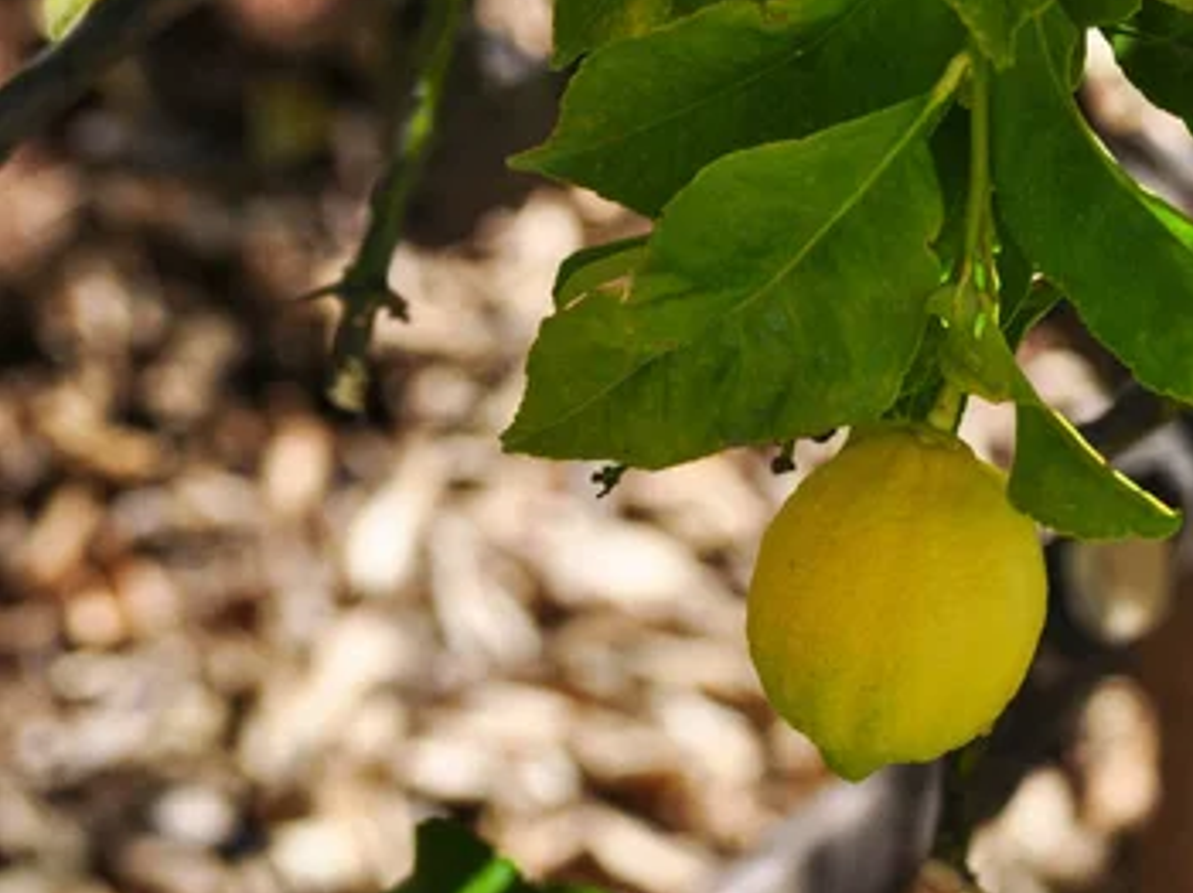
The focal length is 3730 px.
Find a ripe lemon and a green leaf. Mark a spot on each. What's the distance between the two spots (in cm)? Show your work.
Ripe lemon: pixel (898, 601), depth ~ 82.0 cm
Green leaf: pixel (751, 305), depth ~ 75.3 cm
Difference in the image plane ~ 6.8 cm
Depth difference = 82.0 - 75.3 = 6.7 cm
Straight-line distance = sqrt(difference in the image plane**2 + depth difference**2) = sqrt(6.8**2 + 6.7**2) = 9.5 cm
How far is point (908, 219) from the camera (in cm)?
76.1
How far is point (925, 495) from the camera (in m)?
0.818
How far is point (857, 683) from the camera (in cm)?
82.6
